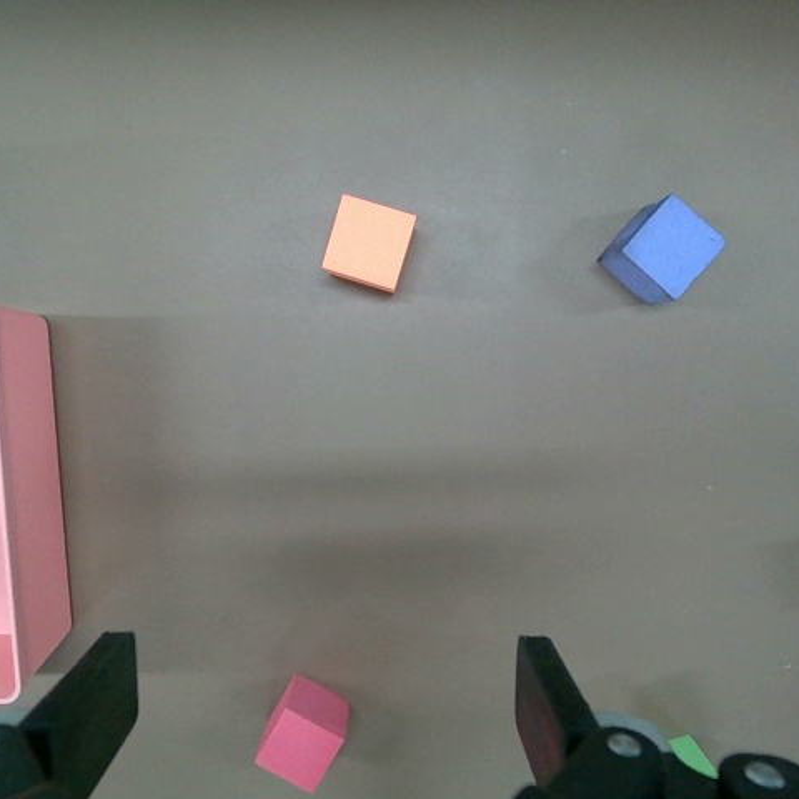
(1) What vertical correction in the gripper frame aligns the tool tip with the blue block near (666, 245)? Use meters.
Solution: The TCP, moving up or down in the end effector's frame to center on the blue block near (666, 245), needs to go 0.157 m up.
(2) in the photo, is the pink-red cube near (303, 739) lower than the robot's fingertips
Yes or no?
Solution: Yes.
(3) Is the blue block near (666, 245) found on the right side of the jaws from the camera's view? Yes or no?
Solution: yes
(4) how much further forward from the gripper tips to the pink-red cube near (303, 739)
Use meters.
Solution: 0.364 m in the pointing direction.
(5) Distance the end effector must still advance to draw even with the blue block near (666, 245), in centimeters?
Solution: About 34.7 cm, forward only.
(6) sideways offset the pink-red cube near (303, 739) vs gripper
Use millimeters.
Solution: 47 mm left to line up with the pink-red cube near (303, 739).
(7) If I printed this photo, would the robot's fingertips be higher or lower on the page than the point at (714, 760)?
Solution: The robot's fingertips are higher in the photo.
